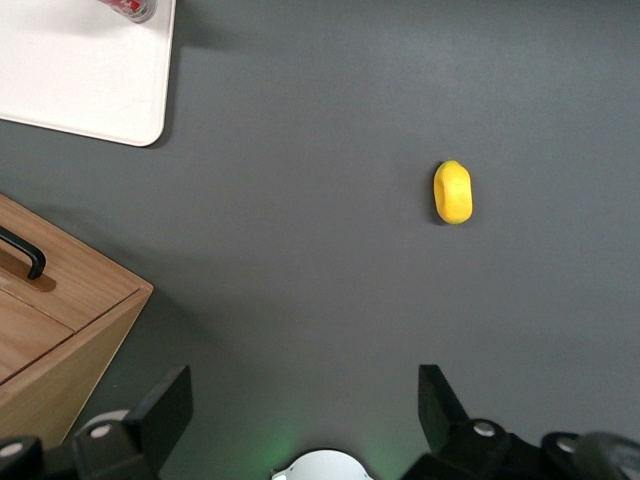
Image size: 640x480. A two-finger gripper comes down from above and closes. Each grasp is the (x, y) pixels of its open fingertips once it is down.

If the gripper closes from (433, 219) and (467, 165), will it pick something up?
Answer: Yes

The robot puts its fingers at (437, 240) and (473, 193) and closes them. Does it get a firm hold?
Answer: No

